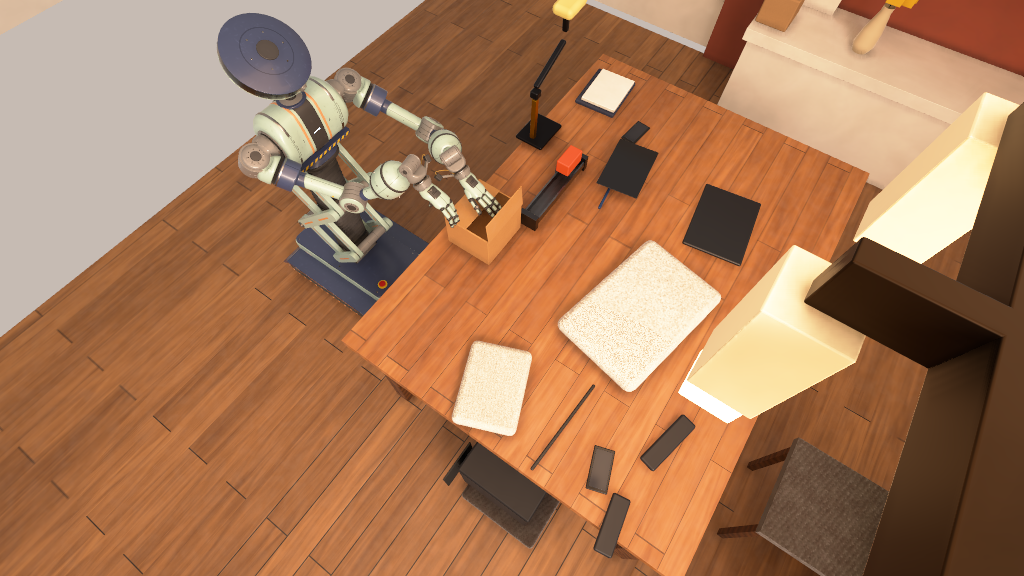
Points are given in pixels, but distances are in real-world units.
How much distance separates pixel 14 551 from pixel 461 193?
104.17 inches

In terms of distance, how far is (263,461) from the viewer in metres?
2.328

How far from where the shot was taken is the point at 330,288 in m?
2.596

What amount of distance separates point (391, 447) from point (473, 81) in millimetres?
2489

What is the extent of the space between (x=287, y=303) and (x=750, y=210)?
231.5 centimetres

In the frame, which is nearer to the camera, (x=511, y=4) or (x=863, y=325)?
(x=863, y=325)

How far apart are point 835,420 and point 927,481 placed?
2603mm

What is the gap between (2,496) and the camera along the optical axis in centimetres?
224.6

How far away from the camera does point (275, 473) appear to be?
230.5 centimetres

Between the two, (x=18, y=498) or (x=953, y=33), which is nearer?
(x=18, y=498)

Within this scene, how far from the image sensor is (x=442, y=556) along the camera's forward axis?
2.157m

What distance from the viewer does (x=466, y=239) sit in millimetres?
1914

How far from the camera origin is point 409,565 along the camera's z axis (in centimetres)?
214.0

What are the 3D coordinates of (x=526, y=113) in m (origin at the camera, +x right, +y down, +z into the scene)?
(0.097, -1.169, 3.376)

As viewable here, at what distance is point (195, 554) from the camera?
2150 millimetres

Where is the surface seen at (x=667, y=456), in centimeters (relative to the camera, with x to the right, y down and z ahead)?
(50.4, 54.6, 163.2)

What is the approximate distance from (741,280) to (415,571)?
179.6cm

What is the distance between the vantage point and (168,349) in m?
2.575

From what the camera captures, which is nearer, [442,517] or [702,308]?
[702,308]

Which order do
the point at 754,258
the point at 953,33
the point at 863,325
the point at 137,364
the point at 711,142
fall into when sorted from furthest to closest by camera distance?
the point at 953,33 → the point at 137,364 → the point at 711,142 → the point at 754,258 → the point at 863,325

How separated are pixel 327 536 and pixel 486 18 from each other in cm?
358.8

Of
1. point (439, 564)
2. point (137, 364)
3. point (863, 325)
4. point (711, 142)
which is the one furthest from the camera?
point (137, 364)

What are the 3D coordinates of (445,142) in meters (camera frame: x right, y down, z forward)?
(-0.240, -0.525, 1.817)
